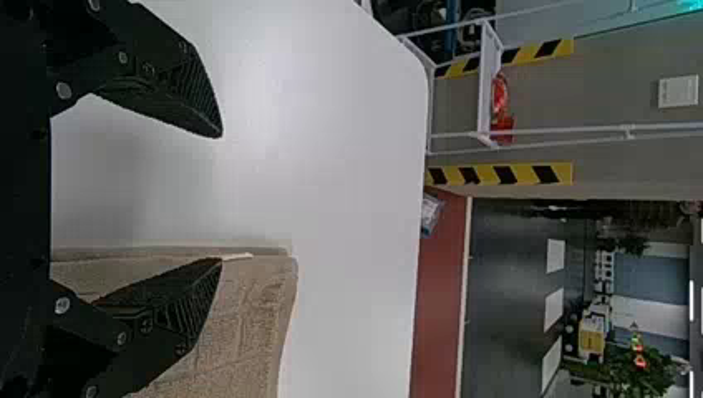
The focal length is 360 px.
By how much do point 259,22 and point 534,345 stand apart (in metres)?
5.873

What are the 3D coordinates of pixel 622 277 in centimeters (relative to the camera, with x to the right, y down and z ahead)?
(918.2, 272.4, 1204.9)

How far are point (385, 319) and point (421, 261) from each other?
6.527ft

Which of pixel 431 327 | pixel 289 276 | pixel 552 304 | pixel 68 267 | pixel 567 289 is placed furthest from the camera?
pixel 567 289

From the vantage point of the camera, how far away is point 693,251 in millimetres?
10507

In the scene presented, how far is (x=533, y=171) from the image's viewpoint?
5.788ft

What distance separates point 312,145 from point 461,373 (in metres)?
3.088

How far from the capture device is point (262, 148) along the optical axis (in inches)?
10.30

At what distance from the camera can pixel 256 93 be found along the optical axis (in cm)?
25.7

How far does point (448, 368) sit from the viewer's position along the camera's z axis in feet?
8.781

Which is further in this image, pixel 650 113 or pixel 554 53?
pixel 554 53

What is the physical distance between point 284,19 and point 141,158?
153mm

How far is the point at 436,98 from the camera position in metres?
2.108

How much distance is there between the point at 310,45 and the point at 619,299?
15.252 m

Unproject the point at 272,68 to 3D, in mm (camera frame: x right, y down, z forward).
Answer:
(-59, -96, 267)

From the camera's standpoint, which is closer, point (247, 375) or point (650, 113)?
point (247, 375)

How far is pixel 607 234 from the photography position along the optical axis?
12.078 metres

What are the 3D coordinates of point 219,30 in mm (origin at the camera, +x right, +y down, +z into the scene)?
(-86, -109, 233)

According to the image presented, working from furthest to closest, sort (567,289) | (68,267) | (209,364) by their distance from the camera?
1. (567,289)
2. (209,364)
3. (68,267)

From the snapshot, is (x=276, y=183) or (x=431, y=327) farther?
(x=431, y=327)

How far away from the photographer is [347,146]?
1.105 ft

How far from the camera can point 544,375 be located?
5737 millimetres
